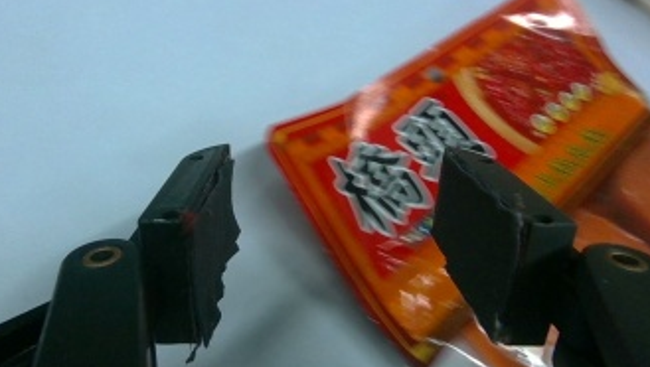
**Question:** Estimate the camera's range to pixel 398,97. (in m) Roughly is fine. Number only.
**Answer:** 0.17

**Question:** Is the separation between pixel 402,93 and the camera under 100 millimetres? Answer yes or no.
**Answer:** No.

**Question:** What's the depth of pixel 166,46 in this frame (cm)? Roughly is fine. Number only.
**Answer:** 18

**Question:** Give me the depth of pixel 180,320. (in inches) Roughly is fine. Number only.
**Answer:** 3

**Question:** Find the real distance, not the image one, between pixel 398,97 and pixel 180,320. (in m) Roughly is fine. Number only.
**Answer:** 0.13

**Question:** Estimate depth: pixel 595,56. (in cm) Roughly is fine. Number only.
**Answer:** 21

